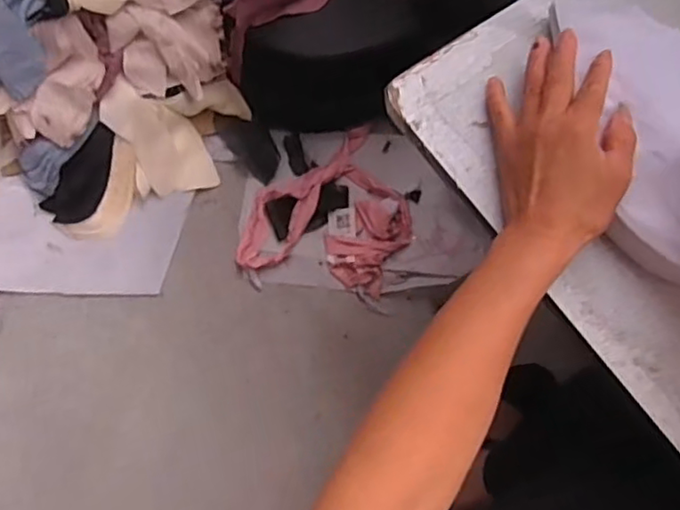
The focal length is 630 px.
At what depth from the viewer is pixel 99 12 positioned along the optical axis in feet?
2.704

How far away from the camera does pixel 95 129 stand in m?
0.870

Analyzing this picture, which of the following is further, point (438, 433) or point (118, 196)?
point (118, 196)

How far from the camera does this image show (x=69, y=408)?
0.832 m

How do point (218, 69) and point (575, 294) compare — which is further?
point (218, 69)

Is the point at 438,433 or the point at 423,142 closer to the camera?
the point at 438,433

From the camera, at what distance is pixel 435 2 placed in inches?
39.02

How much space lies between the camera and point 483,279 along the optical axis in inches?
15.40

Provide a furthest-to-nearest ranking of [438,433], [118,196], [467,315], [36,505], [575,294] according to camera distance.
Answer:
1. [118,196]
2. [36,505]
3. [575,294]
4. [467,315]
5. [438,433]

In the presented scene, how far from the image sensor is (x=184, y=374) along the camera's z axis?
84.2cm

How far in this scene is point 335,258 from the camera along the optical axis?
88.1 cm

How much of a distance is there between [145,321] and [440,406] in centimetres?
61.1

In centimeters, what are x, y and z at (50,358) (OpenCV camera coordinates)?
(-38.8, 13.7, 85.5)

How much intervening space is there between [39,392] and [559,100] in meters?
0.741

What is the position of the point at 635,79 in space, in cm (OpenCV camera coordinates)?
(20.7, -12.3, 43.6)

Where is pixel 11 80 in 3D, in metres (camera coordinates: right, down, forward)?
(-0.447, -0.237, 0.842)

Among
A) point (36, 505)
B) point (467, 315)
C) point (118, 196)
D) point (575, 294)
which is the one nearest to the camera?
point (467, 315)

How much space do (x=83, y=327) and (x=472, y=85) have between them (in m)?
0.638

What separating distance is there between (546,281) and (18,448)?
719 mm

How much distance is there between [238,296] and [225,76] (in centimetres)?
32.5

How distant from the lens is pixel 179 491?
0.816 m

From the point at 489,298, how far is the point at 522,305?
0.023 meters

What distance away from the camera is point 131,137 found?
0.886m
